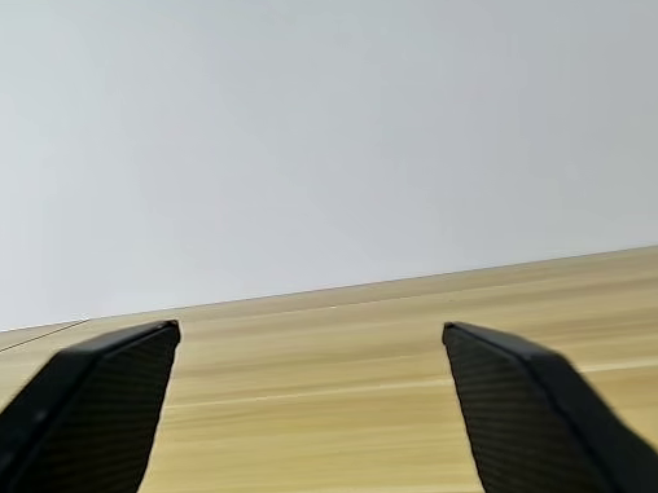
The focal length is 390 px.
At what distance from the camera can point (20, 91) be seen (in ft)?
1.98

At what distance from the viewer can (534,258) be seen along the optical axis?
0.61 m

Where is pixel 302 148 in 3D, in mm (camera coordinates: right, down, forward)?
(-40, -143, 589)

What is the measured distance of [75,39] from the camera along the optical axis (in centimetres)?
58.3

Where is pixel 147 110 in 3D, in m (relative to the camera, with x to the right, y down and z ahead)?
(-0.272, -0.201, 0.591)

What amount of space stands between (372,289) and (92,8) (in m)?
0.57

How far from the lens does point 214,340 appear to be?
1.539 feet

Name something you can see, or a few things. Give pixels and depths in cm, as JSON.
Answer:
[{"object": "pale wall", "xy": [299, 105], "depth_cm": 57.9}]

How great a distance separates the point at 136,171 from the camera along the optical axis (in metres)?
0.61

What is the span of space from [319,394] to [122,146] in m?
0.51

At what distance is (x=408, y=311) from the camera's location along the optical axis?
0.48 meters

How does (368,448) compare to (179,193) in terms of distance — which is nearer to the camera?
(368,448)

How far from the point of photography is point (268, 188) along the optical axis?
0.60 meters

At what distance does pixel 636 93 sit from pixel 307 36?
44.0 centimetres

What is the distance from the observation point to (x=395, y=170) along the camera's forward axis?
1.921 ft

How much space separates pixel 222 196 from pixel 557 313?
465 millimetres

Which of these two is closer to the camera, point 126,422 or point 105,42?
point 126,422
